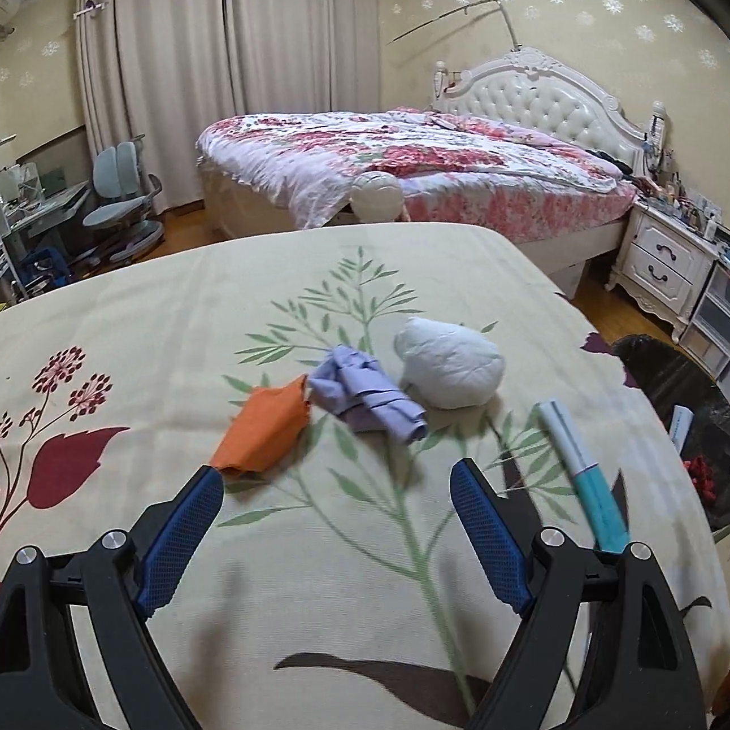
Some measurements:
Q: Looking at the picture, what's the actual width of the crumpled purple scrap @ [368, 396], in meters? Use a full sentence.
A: The span of the crumpled purple scrap @ [368, 396] from edge to edge is 0.032 m.
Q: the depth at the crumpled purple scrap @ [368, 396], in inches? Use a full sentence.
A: The distance from the camera to the crumpled purple scrap @ [368, 396] is 6.3 in.
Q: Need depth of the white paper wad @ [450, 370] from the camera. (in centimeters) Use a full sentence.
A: The white paper wad @ [450, 370] is at a depth of 15.8 cm.
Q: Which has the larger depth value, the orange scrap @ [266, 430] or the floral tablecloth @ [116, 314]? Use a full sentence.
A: Between the orange scrap @ [266, 430] and the floral tablecloth @ [116, 314], the greater distance from the camera belongs to the floral tablecloth.
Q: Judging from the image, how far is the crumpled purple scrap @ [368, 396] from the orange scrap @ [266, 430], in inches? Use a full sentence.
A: A straight line from the crumpled purple scrap @ [368, 396] to the orange scrap @ [266, 430] would be 1.9 in long.
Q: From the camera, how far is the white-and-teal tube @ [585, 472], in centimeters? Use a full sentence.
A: Seen from the camera, the white-and-teal tube @ [585, 472] lies at a depth of 13.3 cm.
